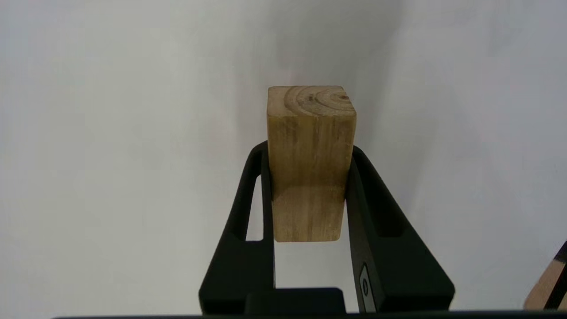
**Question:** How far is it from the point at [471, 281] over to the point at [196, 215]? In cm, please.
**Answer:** Close to 21.2 cm.

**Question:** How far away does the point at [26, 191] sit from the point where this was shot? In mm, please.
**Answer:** Around 180 mm.

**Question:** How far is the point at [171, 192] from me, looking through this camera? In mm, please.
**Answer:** Around 180 mm.

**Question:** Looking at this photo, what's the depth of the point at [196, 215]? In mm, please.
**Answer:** Roughly 188 mm from the viewpoint.

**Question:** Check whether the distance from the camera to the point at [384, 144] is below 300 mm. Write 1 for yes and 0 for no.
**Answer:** 1

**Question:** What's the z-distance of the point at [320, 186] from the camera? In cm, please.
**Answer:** 10.8 cm, roughly.

